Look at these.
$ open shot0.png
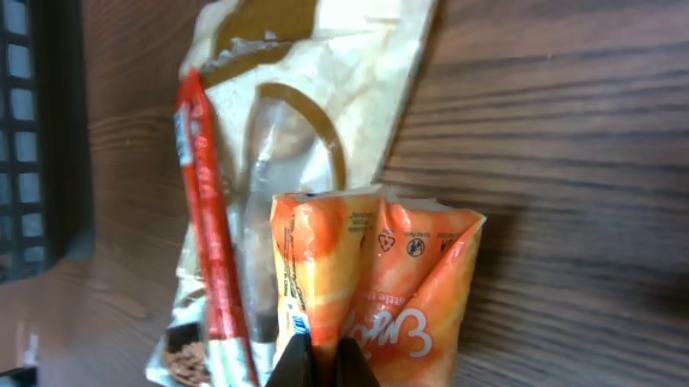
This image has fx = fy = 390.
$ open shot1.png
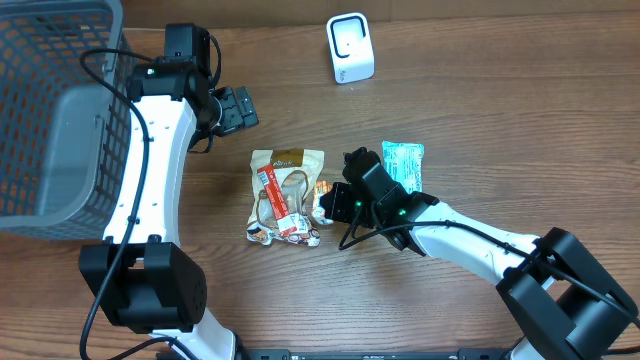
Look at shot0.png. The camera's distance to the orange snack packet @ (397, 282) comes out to 9.8 cm.
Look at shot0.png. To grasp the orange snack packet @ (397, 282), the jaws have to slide right.
